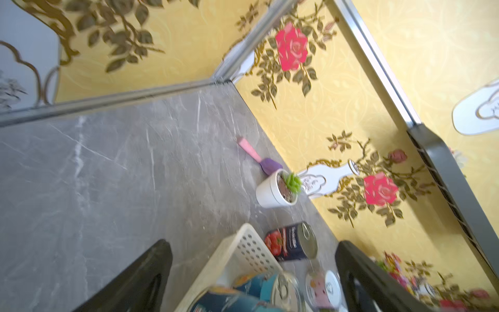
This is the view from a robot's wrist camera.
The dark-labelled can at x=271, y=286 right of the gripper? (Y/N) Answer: Y
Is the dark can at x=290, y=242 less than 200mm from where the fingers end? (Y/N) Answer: N
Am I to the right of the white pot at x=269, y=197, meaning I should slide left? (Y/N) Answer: N
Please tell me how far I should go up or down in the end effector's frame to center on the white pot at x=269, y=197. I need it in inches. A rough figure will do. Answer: You'd move 9in down.
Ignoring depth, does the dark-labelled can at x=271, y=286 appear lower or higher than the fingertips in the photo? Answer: In the photo, the dark-labelled can at x=271, y=286 appears lower than the fingertips.
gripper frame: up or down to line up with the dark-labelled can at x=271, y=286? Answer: Move the gripper down.
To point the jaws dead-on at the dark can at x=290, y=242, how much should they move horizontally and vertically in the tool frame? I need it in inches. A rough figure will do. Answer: Shift 4in right and 10in down.
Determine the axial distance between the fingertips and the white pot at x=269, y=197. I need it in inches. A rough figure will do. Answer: 12in from the fingertips.
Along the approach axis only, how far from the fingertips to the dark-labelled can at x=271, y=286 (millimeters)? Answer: 92mm ahead.
